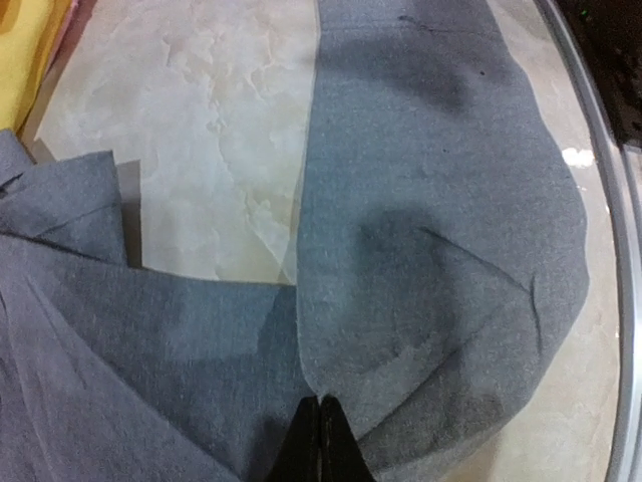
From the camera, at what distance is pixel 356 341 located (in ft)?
0.43

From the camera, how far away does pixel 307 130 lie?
0.505ft

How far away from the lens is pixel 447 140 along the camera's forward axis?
0.499 ft

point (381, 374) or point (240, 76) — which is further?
point (240, 76)

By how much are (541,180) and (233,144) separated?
15.5cm

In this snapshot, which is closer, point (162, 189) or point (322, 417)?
point (322, 417)

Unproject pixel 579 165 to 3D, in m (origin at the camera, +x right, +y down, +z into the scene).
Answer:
(0.147, -0.040, 0.151)

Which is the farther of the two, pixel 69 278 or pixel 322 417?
pixel 69 278

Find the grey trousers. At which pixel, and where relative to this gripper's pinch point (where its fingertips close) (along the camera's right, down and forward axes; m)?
(431, 261), offset (0.048, -0.042, 0.046)

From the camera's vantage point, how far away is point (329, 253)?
0.14 meters

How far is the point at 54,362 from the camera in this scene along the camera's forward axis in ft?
0.37

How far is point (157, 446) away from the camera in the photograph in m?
0.11

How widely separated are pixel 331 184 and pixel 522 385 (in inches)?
4.99

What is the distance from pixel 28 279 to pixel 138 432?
82mm

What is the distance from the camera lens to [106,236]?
12.6cm

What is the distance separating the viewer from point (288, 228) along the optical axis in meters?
0.14

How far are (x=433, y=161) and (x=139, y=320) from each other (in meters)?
0.15

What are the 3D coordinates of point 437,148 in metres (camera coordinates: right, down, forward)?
(0.056, -0.041, 0.151)
